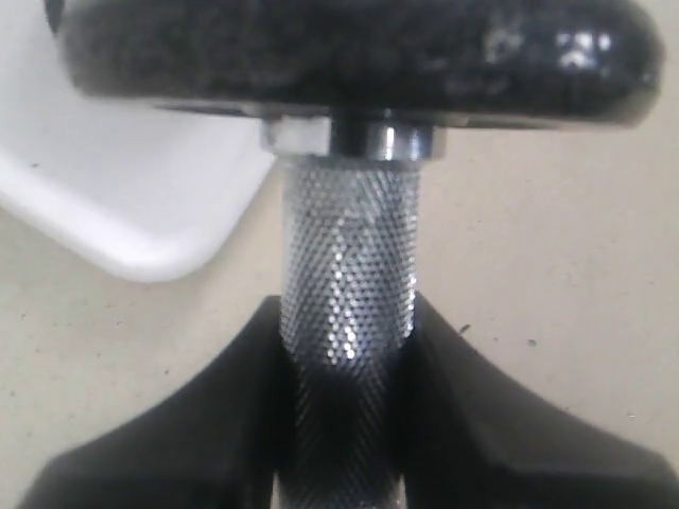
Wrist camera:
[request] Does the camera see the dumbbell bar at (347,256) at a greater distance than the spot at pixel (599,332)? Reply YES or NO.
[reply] NO.
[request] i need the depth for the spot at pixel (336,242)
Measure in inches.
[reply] 3.5 in.
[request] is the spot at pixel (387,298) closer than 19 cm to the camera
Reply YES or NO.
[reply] YES.
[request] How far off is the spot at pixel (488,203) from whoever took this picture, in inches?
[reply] 7.8 in.
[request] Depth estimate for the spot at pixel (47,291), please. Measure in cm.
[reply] 20.7 cm.
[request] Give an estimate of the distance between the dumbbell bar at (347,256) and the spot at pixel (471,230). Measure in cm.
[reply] 11.7 cm.
